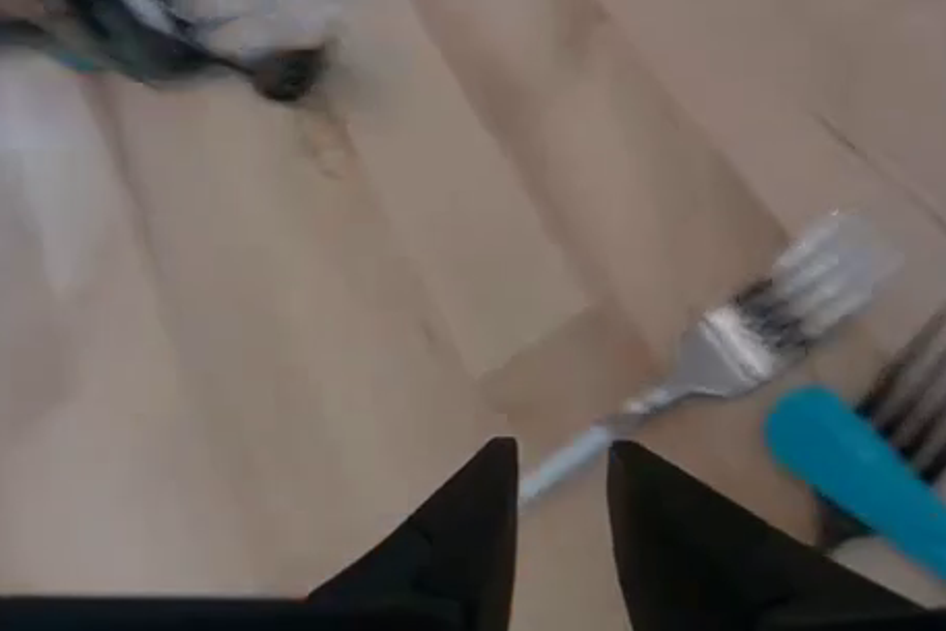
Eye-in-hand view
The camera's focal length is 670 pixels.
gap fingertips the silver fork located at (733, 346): 8.0 centimetres
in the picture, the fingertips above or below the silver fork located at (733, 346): below
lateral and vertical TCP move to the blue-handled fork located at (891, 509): right by 7.4 centimetres and down by 2.6 centimetres
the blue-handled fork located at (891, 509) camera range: 14.8 centimetres
